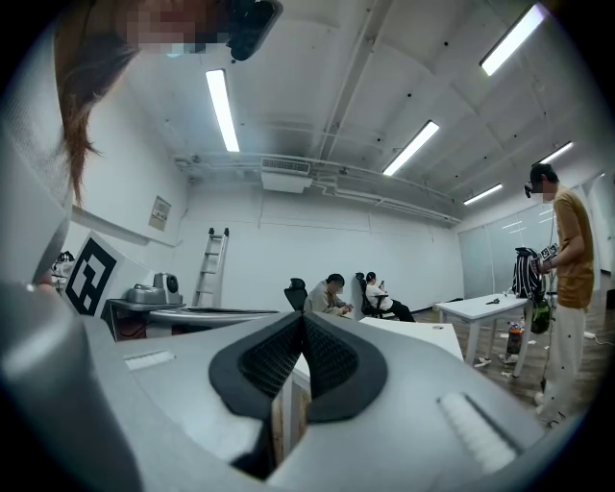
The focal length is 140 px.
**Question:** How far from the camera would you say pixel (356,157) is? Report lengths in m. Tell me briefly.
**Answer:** Looking through the camera, pixel (356,157) is about 2.80 m away.

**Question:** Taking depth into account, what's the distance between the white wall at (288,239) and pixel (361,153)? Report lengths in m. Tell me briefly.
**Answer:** Straight-line distance, the white wall at (288,239) to pixel (361,153): 2.39 m.

